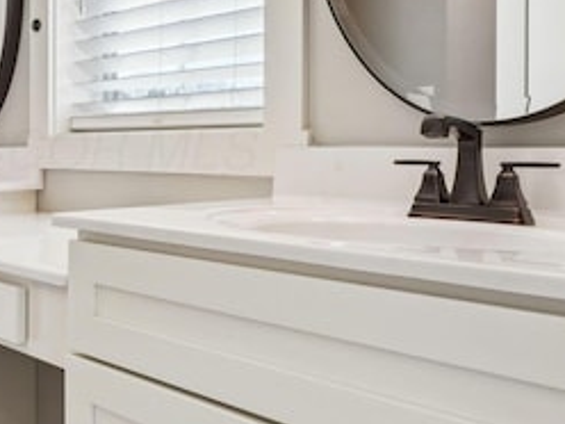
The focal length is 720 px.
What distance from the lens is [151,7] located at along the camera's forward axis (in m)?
1.74

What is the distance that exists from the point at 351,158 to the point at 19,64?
1.14m

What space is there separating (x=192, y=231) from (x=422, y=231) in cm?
39

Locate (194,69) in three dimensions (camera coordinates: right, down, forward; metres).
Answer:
(-0.20, -0.33, 1.68)

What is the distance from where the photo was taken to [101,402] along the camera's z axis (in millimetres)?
1015

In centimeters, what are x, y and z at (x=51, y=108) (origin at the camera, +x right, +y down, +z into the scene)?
(-63, -28, 189)

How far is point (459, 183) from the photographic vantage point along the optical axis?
46.8 inches

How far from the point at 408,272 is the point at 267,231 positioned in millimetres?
395

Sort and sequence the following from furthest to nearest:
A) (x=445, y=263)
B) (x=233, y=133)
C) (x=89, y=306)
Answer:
(x=233, y=133)
(x=89, y=306)
(x=445, y=263)

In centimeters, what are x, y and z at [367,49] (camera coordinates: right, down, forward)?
(15, -30, 136)

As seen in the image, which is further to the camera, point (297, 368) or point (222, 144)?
point (222, 144)

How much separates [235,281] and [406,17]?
0.68 m

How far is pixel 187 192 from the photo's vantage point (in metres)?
1.64

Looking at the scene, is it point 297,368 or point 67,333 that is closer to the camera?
point 297,368

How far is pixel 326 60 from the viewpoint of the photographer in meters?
1.43

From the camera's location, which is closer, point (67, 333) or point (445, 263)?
point (445, 263)

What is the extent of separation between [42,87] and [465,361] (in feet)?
4.98

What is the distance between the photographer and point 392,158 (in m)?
1.32

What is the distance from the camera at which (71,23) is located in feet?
6.20

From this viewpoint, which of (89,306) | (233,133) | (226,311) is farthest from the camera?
(233,133)

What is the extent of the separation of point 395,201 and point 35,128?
1085 mm

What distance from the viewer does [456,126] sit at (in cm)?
116

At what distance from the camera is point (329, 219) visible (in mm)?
1162
